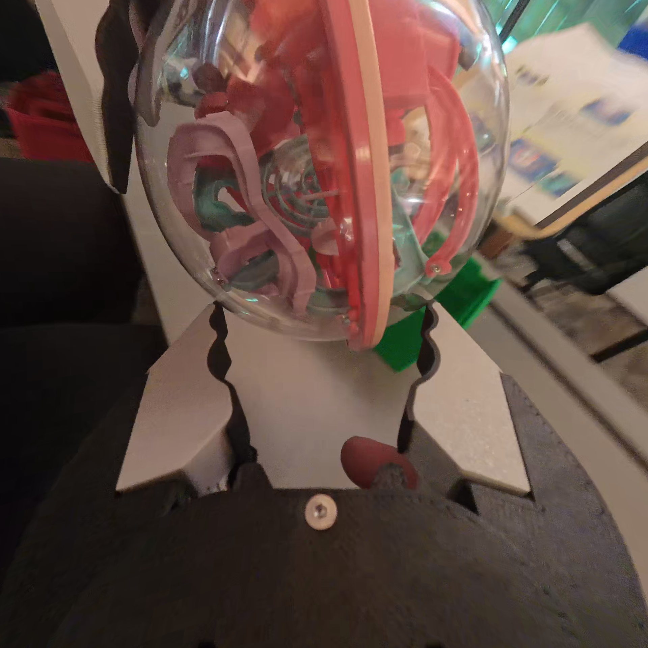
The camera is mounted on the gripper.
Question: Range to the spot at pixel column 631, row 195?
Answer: 166.3 cm

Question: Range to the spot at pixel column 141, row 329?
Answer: 31.8 cm

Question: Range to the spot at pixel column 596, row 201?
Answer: 38.6 cm

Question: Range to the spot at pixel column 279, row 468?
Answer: 23.5 cm

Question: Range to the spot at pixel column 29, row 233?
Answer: 31.2 cm

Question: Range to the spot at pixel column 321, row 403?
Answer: 28.8 cm

